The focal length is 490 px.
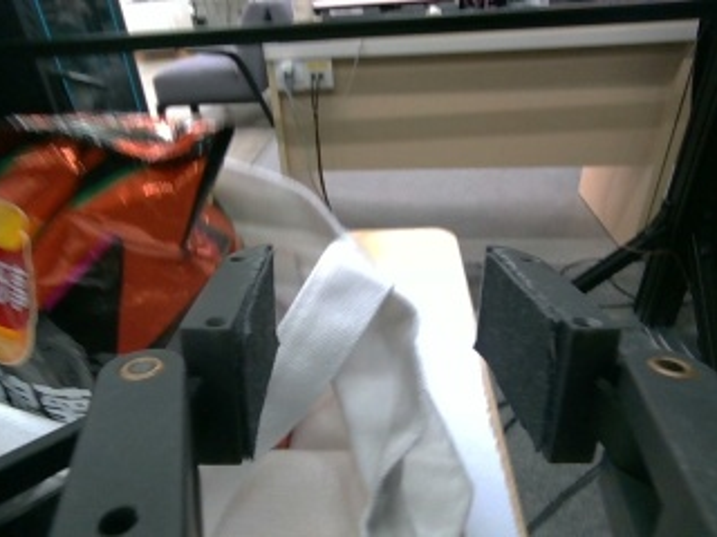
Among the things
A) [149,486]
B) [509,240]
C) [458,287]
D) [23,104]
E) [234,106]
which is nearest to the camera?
[149,486]

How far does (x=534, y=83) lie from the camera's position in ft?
4.639

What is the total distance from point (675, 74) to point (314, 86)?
3.346 feet

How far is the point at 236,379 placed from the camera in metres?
0.074

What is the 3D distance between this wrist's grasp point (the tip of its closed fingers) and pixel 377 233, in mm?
394

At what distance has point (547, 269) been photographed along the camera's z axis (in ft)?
0.304

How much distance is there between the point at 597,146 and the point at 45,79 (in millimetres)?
1604

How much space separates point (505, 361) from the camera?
96 millimetres

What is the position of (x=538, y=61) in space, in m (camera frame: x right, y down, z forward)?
(0.510, -0.586, 1.379)

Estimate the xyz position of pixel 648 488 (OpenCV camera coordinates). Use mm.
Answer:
(38, 29, 64)

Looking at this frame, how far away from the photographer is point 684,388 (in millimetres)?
64

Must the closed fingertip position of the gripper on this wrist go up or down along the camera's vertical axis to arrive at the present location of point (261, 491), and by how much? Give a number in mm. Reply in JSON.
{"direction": "down", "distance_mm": 105}

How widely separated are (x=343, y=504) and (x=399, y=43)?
135.9cm

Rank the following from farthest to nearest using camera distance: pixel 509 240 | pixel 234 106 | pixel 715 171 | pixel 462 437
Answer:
pixel 234 106
pixel 509 240
pixel 715 171
pixel 462 437

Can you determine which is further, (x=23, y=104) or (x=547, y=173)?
(x=547, y=173)

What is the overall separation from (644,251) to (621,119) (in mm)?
441

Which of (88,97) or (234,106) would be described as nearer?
(88,97)

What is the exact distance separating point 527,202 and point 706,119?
39.82 inches

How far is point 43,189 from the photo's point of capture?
17.6 centimetres

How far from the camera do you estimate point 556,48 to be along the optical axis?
53.38 inches

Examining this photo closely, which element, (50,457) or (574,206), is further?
(574,206)

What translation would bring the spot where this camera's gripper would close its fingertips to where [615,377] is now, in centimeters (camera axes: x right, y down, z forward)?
(3.1, 1.0, -4.0)

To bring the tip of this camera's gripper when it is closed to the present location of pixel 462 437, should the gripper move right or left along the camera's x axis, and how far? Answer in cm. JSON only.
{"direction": "right", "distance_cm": 4.9}

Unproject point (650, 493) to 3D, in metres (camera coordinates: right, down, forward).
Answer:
(0.038, 0.029, 0.063)

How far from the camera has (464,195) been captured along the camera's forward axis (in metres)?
2.163

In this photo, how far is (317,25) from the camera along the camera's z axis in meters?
1.042

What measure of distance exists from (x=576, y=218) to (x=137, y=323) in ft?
6.532
